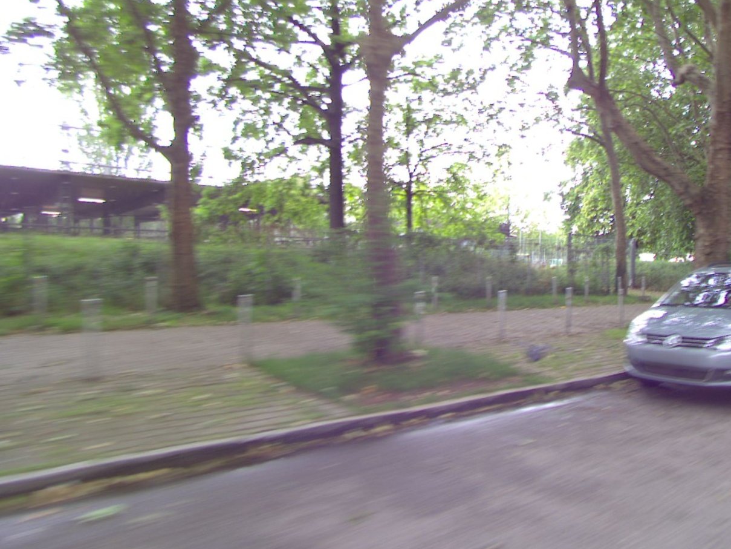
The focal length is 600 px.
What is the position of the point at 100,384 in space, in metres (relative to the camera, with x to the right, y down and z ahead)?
(-2.91, 1.17, 7.07)

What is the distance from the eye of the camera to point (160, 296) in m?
14.1

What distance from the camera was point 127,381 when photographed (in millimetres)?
7202

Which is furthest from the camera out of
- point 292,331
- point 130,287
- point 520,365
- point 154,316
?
point 130,287

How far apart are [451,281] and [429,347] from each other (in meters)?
10.4

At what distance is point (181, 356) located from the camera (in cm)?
872

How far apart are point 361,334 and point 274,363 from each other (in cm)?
129

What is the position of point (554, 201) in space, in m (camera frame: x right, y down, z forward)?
(19.85, -7.35, 61.00)

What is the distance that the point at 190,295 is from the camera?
1331 centimetres

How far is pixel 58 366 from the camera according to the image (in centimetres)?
796

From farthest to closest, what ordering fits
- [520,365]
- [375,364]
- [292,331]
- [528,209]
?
1. [528,209]
2. [292,331]
3. [520,365]
4. [375,364]

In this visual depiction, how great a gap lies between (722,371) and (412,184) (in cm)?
2171

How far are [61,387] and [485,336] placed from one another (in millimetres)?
6864

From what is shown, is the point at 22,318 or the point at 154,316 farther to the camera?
the point at 154,316

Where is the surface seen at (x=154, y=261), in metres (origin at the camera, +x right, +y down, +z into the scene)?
(-5.73, -0.34, 17.36)

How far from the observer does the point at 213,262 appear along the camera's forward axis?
713 inches

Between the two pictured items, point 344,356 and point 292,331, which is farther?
point 292,331

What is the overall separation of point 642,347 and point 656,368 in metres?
0.30

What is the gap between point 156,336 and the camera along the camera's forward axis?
10511mm

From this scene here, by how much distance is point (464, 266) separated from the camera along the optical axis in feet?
76.3

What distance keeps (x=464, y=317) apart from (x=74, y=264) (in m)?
9.36

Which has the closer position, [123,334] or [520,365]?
[520,365]

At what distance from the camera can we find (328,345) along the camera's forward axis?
9.58 metres
